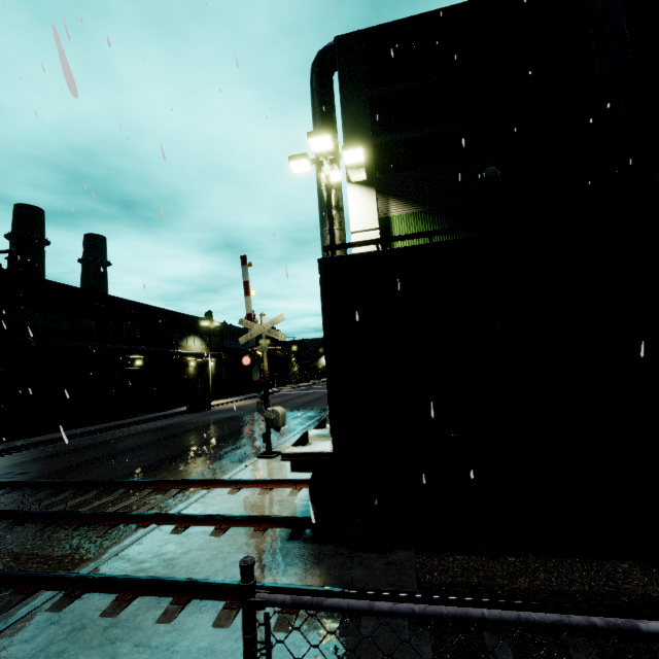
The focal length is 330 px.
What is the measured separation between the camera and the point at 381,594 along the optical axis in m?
3.90

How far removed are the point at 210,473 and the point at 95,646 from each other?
302 inches

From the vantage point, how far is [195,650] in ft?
11.6

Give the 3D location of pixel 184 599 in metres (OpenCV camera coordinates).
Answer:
(-1.87, 3.50, 4.27)

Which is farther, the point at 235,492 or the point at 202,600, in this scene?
the point at 235,492

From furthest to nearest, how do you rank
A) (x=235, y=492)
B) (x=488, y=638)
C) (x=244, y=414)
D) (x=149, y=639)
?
1. (x=244, y=414)
2. (x=235, y=492)
3. (x=149, y=639)
4. (x=488, y=638)

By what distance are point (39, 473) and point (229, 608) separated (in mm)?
13469

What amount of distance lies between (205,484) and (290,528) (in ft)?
12.7

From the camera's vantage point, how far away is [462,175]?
10852 millimetres

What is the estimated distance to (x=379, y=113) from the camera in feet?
38.7

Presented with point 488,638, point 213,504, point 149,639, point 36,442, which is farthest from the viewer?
point 36,442

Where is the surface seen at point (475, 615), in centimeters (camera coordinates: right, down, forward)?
(51, 100, 116)

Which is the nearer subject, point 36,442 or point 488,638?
point 488,638

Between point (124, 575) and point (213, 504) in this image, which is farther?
point (213, 504)

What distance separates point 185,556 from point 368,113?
43.9 ft

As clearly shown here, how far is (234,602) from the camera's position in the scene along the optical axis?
13.6 feet

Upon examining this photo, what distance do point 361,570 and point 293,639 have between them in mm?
1419

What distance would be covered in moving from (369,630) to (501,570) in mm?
2238

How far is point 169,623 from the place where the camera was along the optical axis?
156 inches

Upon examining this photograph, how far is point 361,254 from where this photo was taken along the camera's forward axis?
5.89 meters

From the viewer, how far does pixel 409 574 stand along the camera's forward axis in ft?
15.0

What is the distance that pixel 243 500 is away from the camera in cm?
771

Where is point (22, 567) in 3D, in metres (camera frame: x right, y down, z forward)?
(-5.22, 4.05, 5.59)
